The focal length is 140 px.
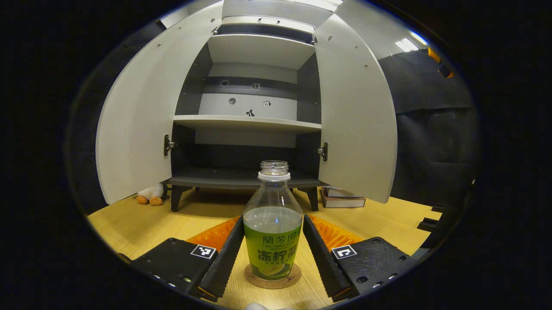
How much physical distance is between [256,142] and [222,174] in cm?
22.8

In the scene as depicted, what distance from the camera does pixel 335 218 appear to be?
369 mm

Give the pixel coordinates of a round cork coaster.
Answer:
(276,284)

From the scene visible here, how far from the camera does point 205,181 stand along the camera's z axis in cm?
32.8

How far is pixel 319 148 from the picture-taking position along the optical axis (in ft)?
1.37

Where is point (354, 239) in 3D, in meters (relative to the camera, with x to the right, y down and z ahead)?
(0.064, 0.079, 0.085)

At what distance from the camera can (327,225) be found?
0.389 ft

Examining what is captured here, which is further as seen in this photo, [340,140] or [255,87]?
[255,87]

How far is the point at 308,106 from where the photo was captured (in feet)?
1.67

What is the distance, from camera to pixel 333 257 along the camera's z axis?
0.07 m

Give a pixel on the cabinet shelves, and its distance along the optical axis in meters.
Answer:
(246, 122), 0.360 meters

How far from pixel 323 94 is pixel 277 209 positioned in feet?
1.37

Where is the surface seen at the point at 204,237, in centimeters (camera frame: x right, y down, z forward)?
(-6.5, 7.9, 9.0)

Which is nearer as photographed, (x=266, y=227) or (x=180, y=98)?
(x=266, y=227)

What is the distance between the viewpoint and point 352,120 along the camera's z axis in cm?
27.9

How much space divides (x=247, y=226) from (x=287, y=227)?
3.9cm

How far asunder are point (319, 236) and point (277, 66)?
31.02 inches

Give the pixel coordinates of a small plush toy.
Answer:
(148, 196)

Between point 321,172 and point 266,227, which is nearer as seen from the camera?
point 266,227

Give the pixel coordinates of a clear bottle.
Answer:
[272,241]

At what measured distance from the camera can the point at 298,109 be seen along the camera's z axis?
2.033ft
